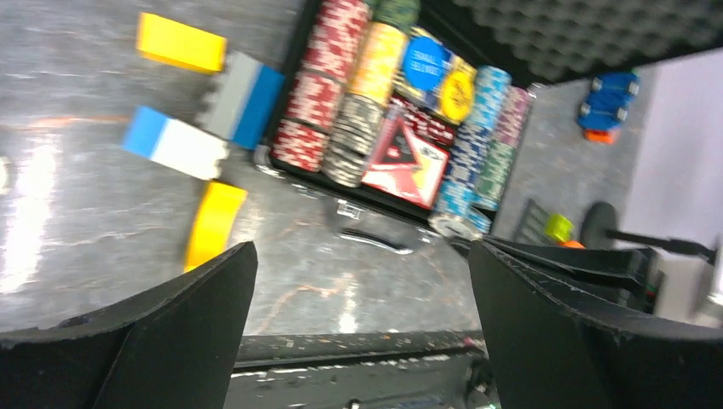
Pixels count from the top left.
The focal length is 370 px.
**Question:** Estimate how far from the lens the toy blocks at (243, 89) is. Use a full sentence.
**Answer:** The camera sees the toy blocks at (243, 89) at a depth of 10.9 inches.

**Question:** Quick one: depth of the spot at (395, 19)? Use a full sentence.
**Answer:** The z-distance from the camera to the spot at (395, 19) is 12.6 inches.

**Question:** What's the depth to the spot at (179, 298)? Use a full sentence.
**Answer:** The distance between the lens and the spot at (179, 298) is 3.5 inches.

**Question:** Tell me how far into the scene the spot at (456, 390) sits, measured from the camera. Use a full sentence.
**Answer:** The distance from the camera to the spot at (456, 390) comes out to 20.0 inches.

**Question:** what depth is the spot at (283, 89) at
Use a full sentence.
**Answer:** The spot at (283, 89) has a depth from the camera of 11.5 inches.

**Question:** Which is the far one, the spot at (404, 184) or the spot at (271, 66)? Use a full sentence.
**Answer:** From the camera's viewpoint, the farther of the spot at (404, 184) and the spot at (271, 66) is the spot at (404, 184).

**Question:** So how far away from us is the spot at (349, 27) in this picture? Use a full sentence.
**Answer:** The spot at (349, 27) is at a depth of 11.7 inches.

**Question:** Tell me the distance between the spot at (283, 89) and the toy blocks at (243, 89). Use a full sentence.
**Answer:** The spot at (283, 89) and the toy blocks at (243, 89) sit about 1.2 inches from each other.

